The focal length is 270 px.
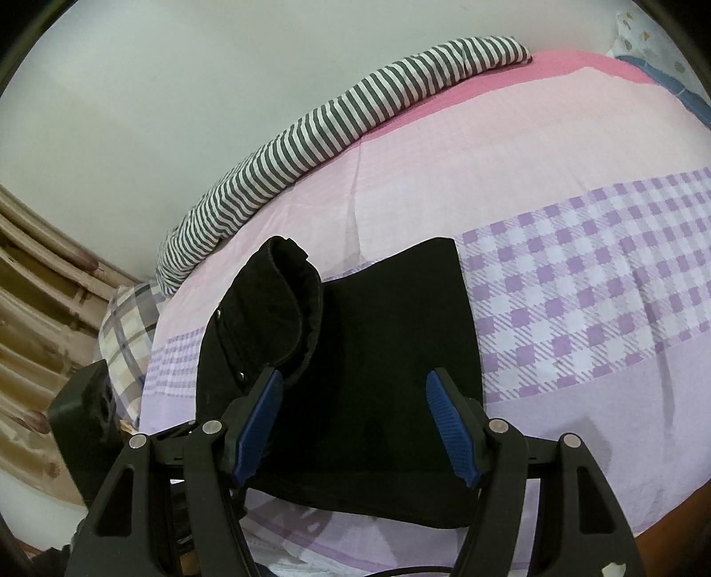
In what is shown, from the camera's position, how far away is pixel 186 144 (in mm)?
493

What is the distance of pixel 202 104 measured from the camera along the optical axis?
16.42 inches

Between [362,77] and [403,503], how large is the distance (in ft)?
2.025

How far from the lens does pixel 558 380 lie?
4.90 inches

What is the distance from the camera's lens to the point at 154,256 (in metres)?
0.821

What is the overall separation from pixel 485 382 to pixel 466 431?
0.093m

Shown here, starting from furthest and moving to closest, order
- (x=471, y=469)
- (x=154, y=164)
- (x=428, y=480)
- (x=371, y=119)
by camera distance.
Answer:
(x=154, y=164) > (x=371, y=119) > (x=428, y=480) > (x=471, y=469)

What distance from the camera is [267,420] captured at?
0.092 metres

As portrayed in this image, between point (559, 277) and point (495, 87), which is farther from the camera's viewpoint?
point (495, 87)

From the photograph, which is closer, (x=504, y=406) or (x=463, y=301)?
(x=504, y=406)

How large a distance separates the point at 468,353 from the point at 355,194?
250 millimetres

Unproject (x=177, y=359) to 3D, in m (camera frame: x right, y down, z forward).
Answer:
(-0.356, 0.118, 0.461)

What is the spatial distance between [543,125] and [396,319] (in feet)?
0.885

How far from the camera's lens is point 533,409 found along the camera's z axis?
127mm

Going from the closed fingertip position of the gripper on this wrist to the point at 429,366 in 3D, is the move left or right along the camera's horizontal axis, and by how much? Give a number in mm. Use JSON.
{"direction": "right", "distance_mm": 47}

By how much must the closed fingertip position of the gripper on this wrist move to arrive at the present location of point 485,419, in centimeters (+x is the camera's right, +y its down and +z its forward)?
(4.3, 0.3, -5.1)

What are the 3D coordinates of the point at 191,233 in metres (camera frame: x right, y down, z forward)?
(-0.353, -0.147, 0.508)

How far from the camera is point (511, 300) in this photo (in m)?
0.164

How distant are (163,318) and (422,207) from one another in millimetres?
737

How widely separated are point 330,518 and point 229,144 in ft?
2.276

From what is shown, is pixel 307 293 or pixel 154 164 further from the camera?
pixel 154 164

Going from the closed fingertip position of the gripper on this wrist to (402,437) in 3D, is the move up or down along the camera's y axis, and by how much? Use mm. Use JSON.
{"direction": "down", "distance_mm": 50}

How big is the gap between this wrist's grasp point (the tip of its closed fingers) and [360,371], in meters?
0.070

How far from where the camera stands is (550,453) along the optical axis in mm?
61

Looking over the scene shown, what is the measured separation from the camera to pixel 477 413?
0.266ft

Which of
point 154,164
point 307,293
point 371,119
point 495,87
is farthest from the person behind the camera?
point 154,164

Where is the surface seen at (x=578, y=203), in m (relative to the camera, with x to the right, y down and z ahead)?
(0.178, -0.078, 0.153)
